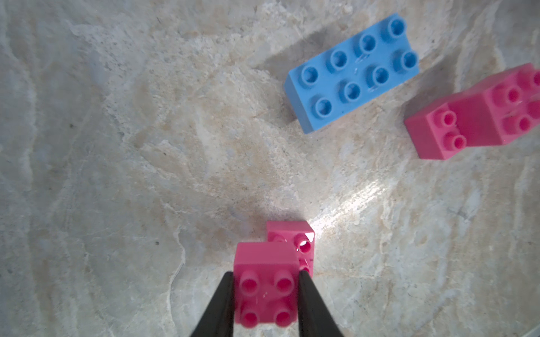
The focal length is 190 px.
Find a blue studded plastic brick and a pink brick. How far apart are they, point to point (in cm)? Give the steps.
Blue studded plastic brick: pixel (372, 62), depth ≈ 9.8 cm
Pink brick: pixel (267, 266), depth ≈ 8.7 cm
Difference in the image plane ≈ 10.8 cm
Depth difference = 9.8 − 8.7 = 1.1 cm
Distance = √(difference in the image plane² + depth difference²) = √(10.8² + 1.1²) = 10.9 cm
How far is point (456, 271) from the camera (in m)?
0.15
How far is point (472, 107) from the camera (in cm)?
11.1
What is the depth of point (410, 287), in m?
0.15
